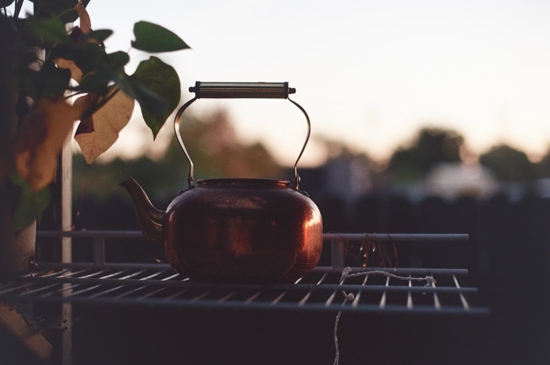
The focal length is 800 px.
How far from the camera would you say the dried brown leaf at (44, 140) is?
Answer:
0.784m.
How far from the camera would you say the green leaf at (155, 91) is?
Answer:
0.936m.
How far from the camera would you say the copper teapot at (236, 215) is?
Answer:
0.869m.
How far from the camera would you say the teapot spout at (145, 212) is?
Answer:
0.977m.
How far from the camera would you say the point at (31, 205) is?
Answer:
0.813m.
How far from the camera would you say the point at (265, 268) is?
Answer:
0.869m.
